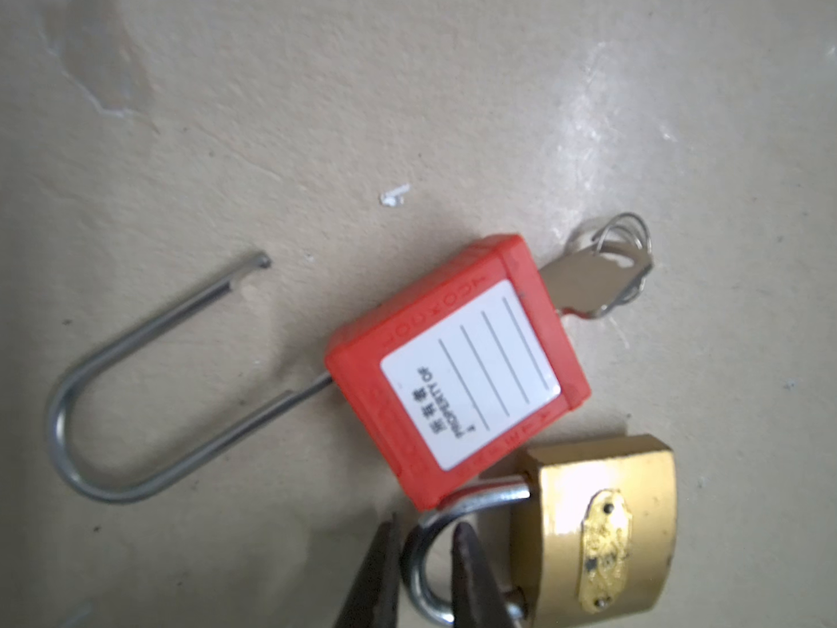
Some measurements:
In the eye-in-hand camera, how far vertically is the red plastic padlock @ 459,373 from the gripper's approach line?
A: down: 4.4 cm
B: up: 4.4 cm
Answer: B
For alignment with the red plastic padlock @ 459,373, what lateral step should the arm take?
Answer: Right: 0.7 cm.
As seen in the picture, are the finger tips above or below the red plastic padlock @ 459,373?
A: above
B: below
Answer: B
